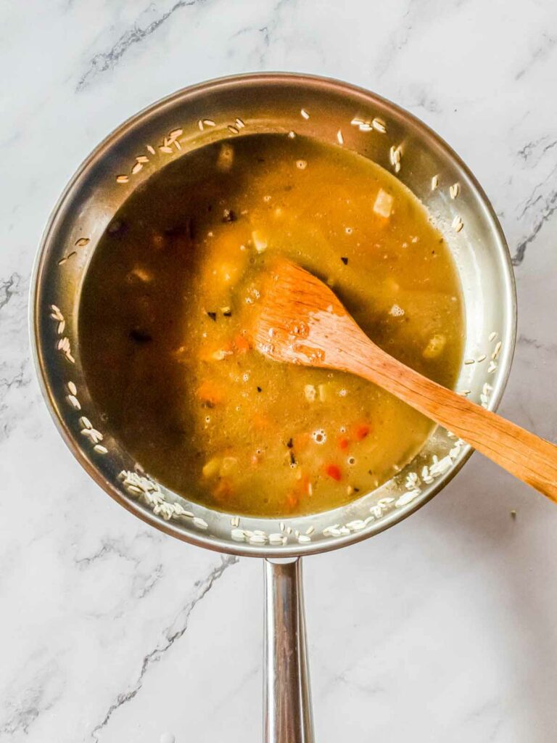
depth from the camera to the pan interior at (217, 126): 63.8 centimetres.
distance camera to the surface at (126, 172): 63.1 centimetres.
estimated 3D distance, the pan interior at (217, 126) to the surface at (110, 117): 8.2 centimetres.
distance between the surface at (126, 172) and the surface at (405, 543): 27.0 centimetres.
